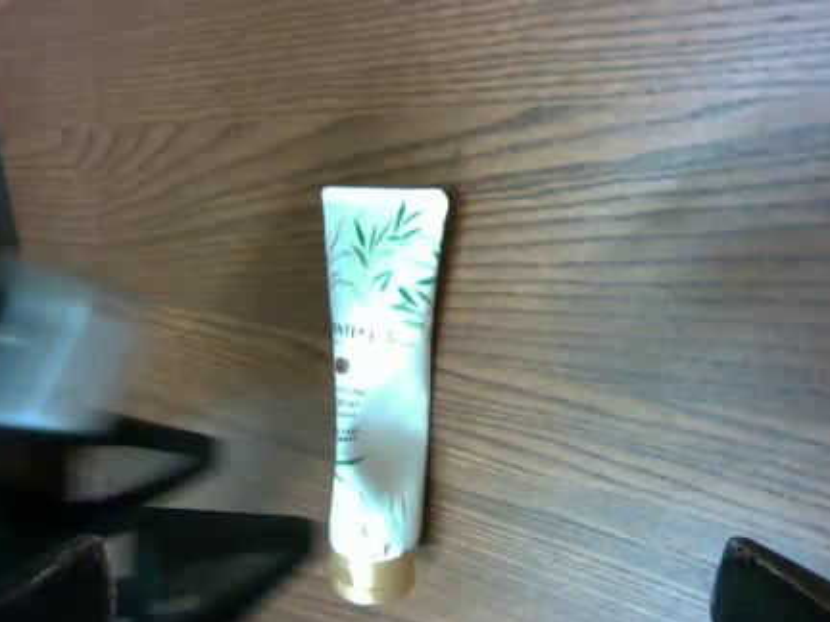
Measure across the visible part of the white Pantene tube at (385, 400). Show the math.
True span ≈ 20.6 cm
Opposite edges: (385, 189), (385, 599)
Apparent span = 599 - 189 = 410 px
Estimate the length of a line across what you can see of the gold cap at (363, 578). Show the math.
True span ≈ 4.3 cm
Opposite edges: (331, 579), (414, 577)
Apparent span = √((414 - 331)² + (579 - 577)²) = 83 px
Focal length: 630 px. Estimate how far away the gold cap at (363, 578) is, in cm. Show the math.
Distance = focal length × true span / apparent span = 630 × 4.3 / 83 = 32.6 cm
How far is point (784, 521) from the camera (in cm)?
25.2
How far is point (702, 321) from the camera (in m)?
0.250
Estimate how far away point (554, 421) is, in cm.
29.6
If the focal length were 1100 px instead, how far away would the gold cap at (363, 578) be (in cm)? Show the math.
Distance = focal length × true span / apparent span = 1100 × 4.3 / 83 = 57.0 cm
